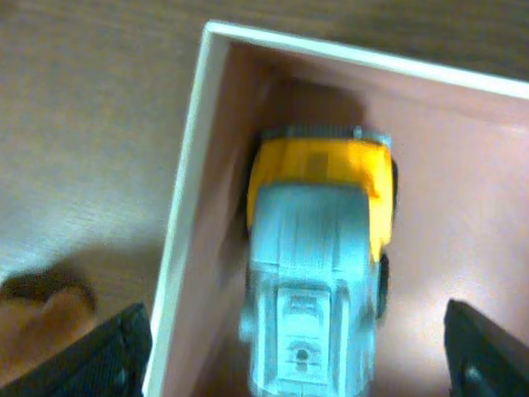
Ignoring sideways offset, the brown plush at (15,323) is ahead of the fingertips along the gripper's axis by 7.6 cm.
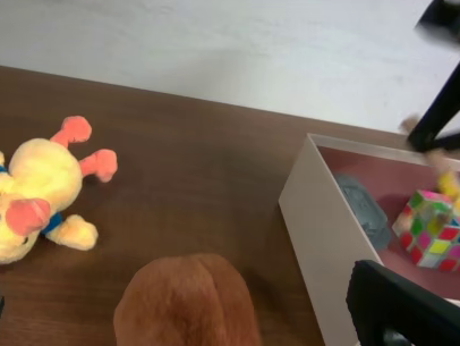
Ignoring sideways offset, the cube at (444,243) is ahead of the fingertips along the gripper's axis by 20.5 cm.
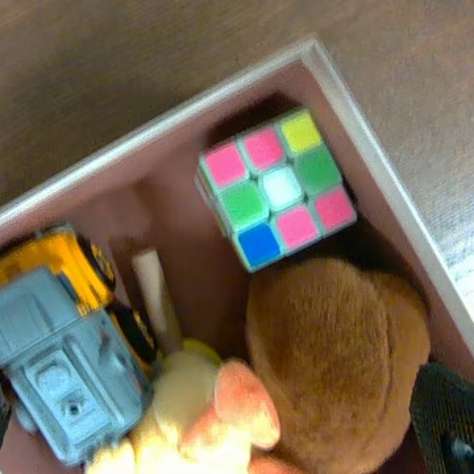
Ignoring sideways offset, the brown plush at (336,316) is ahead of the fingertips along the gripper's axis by 7.2 cm.
